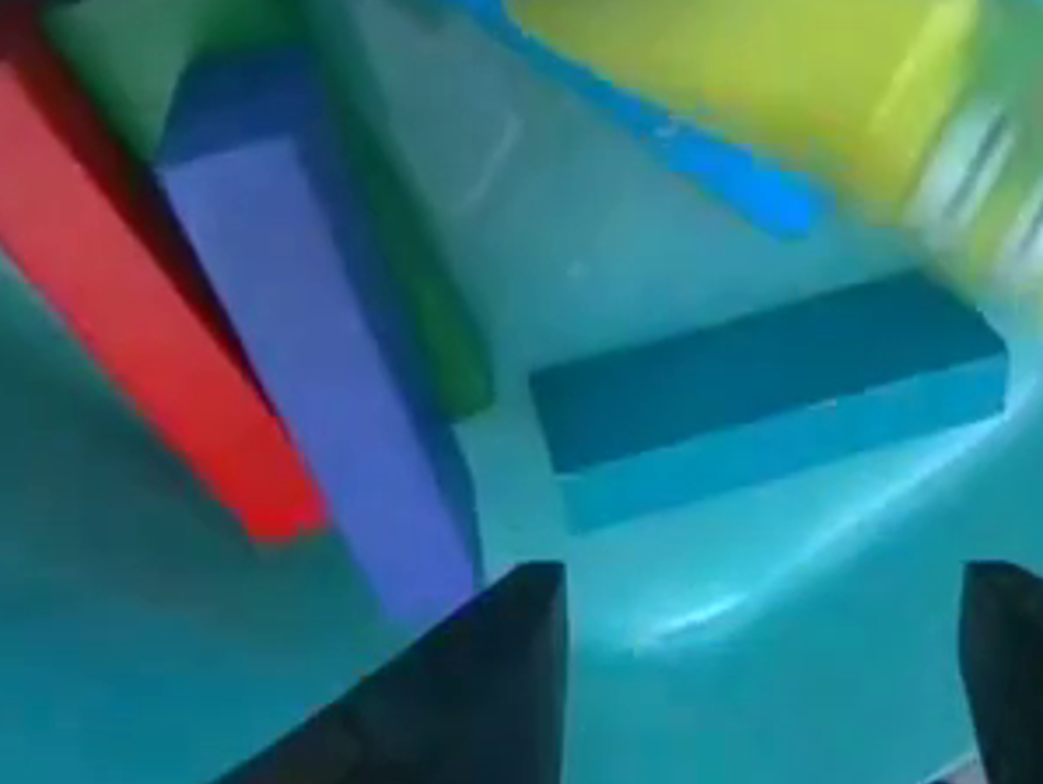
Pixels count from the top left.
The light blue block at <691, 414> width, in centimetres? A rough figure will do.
3 cm.

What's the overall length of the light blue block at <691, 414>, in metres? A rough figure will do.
0.07 m.

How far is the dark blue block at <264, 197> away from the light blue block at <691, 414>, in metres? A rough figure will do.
0.08 m.

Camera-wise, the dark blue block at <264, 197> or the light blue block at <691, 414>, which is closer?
The dark blue block.

